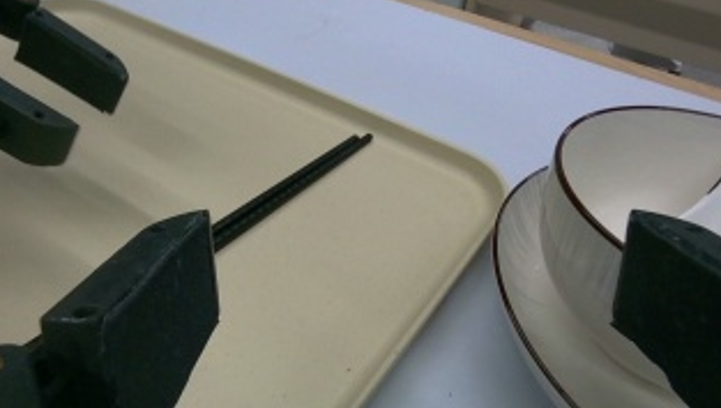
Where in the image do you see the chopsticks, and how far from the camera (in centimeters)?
(286, 197), 23.4 centimeters

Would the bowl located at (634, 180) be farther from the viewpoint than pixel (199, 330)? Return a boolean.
true

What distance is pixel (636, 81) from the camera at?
38.3 centimeters

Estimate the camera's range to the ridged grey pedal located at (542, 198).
not in view

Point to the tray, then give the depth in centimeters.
(346, 275), 20.1 centimeters

